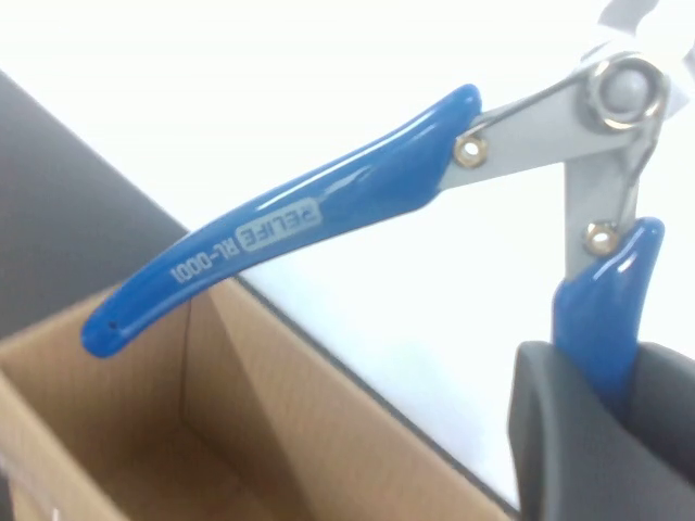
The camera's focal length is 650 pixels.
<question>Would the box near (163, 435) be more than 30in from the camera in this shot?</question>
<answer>no</answer>
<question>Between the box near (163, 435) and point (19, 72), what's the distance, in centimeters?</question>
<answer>That's roughly 42.1cm.</answer>
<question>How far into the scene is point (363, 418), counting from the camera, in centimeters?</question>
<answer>Roughly 28.2cm.</answer>
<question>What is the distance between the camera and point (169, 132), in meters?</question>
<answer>About 0.510m.</answer>
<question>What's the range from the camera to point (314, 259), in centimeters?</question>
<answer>Estimated at 45.7cm.</answer>
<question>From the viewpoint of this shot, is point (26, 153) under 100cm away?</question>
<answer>yes</answer>
